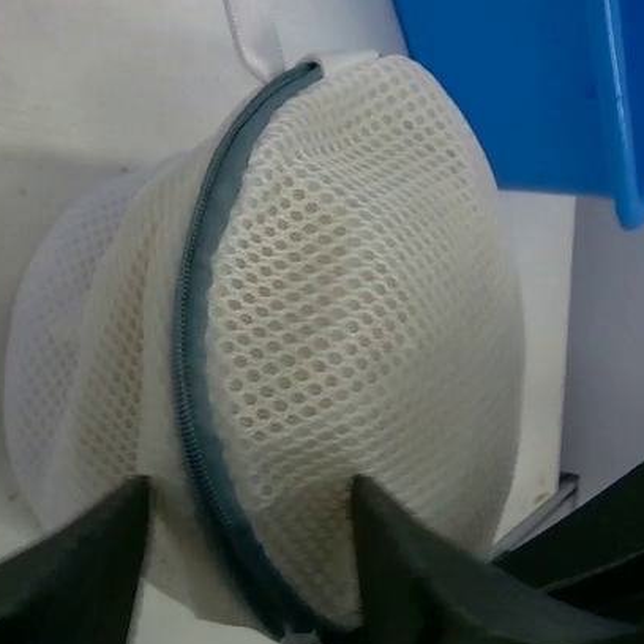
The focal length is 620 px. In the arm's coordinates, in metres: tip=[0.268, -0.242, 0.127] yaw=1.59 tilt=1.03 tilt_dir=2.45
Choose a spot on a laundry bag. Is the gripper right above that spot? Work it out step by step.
Laundry bag: pixel (273, 316)
Going straight down, the gripper lands at: (30, 414)
Gap right in the image ≈ -0.007 m (measured parallel to the ground, though from here the point appears right of the landing spot)
Gap up in the image ≈ 0.040 m
Image right, in the arm's axes = (cos(yaw), sin(yaw)) = (cos(1.59), sin(1.59)) = (-0.019, 1.000)
Image up, in the arm's axes = (-sin(yaw), cos(yaw)) = (-1.000, -0.019)
Move = gap right × image right + gap up × image up = -0.007 × (-0.019, 1.000) + 0.040 × (-1.000, -0.019) = (-0.040, -0.008) m
Goal = tip + move = (0.268, -0.242) + (-0.040, -0.008) = (0.228, -0.250) m
Length of the move = √((-0.040)² + (-0.008)²) = 0.041 m
Lined up (within 0.02 m)? 0.041 ≥ 0.02, so no
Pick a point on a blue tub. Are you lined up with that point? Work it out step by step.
Blue tub: pixel (575, 90)
Going straight down, the gripper lands at: (30, 414)
Gap right in the image ≈ 0.255 m
Gap up in the image ≈ 0.155 m
Image right, in the arm's axes = (cos(yaw), sin(yaw)) = (cos(1.59), sin(1.59)) = (-0.019, 1.000)
Image up, in the arm's axes = (-sin(yaw), cos(yaw)) = (-1.000, -0.019)
Move = gap right × image right + gap up × image up = 0.255 × (-0.019, 1.000) + 0.155 × (-1.000, -0.019) = (-0.160, 0.252) m
Goal = tip + move = (0.268, -0.242) + (-0.160, 0.252) = (0.108, 0.010) m
Length of the move = √((-0.160)² + 0.252²) = 0.299 m
Lined up (within 0.02 m)? 0.299 ≥ 0.02, so no
